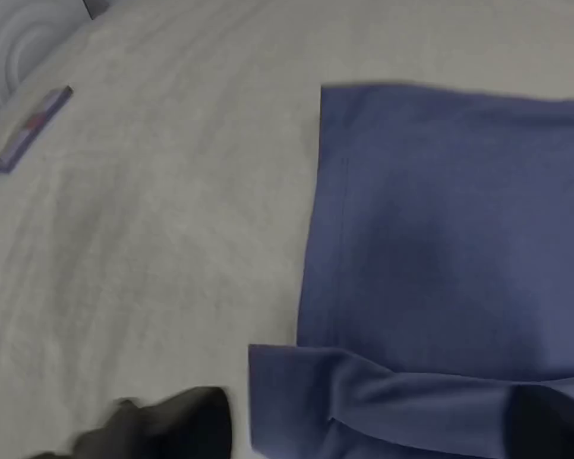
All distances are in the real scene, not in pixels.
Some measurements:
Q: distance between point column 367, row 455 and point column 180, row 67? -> The distance is about 41.5 centimetres.
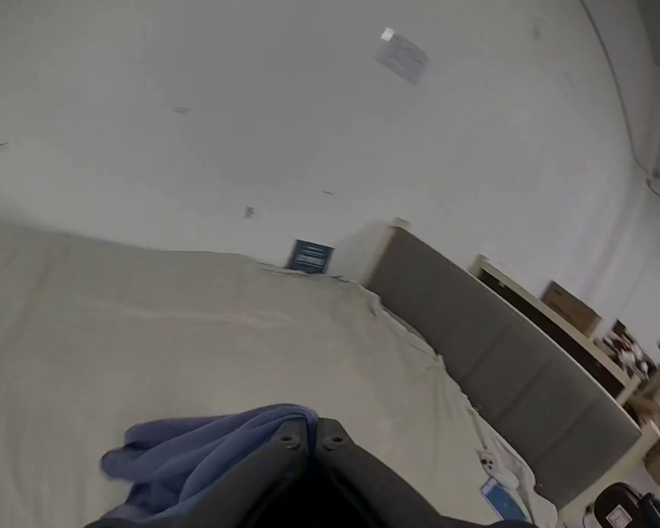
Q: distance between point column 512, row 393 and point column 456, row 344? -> The distance is about 24.2 centimetres.
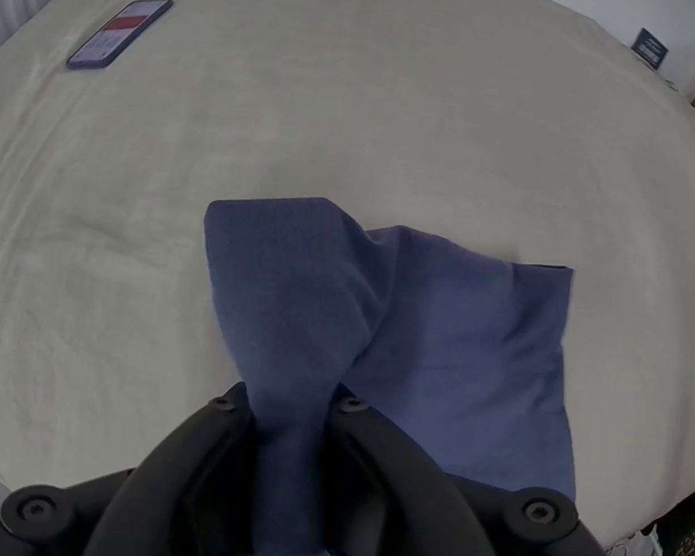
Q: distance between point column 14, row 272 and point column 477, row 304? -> The distance is about 33.5 centimetres.
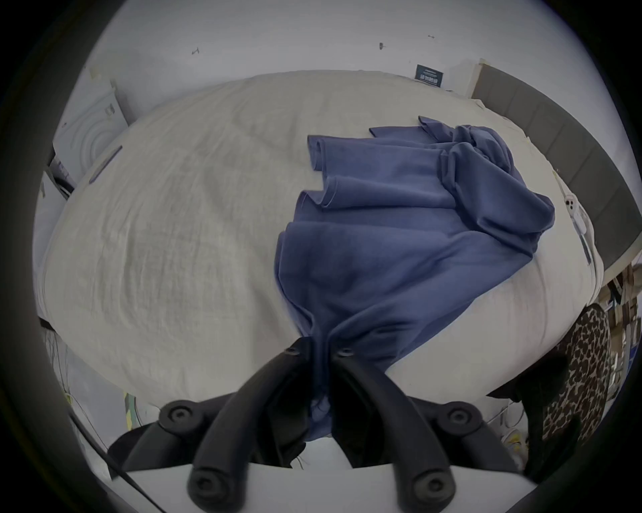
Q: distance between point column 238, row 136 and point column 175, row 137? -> The distance is about 18.3 centimetres.
